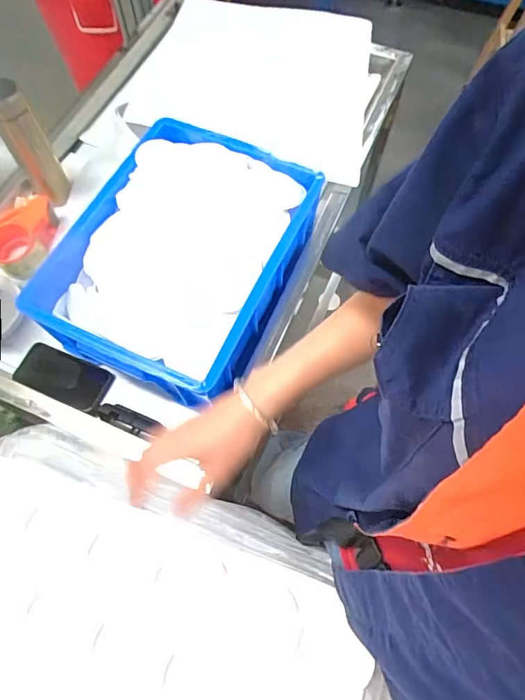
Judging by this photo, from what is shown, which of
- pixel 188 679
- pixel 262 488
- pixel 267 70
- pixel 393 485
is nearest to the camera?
pixel 393 485

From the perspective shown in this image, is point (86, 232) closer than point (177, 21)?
Yes

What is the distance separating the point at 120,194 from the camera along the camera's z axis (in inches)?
28.04

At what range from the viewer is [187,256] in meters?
0.721

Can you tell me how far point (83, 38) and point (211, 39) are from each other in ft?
2.025

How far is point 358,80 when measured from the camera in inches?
50.16

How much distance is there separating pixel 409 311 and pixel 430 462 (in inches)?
3.04

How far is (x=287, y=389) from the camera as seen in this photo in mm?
401

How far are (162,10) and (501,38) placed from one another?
1.443 m

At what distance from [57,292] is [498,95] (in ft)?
2.143

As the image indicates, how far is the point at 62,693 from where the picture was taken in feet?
1.530

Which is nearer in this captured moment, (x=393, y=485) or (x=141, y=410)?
(x=393, y=485)

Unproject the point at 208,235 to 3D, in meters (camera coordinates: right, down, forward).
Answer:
(-0.087, -0.185, 0.734)

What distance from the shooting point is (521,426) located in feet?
0.521

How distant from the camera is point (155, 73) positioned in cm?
120.4

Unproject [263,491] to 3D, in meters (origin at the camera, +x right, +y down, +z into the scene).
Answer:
(0.002, 0.258, 0.826)

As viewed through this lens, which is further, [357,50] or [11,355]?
[357,50]

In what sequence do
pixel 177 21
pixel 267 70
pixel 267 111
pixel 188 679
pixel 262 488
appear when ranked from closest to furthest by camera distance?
pixel 188 679 → pixel 262 488 → pixel 177 21 → pixel 267 70 → pixel 267 111

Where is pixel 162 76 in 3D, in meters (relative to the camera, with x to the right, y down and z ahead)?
(-0.270, -0.744, 1.229)

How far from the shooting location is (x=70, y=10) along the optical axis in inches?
54.22

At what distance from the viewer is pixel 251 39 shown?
1121 millimetres

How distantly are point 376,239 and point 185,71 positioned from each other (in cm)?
119.3

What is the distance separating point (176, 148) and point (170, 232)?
0.472 ft
